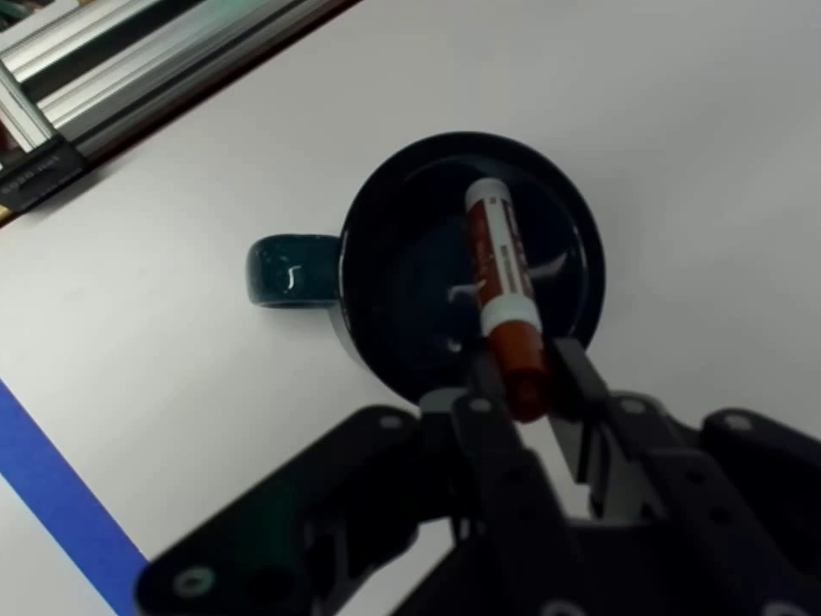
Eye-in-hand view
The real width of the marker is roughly 0.016 metres.
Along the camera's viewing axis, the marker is 0.190 metres out.
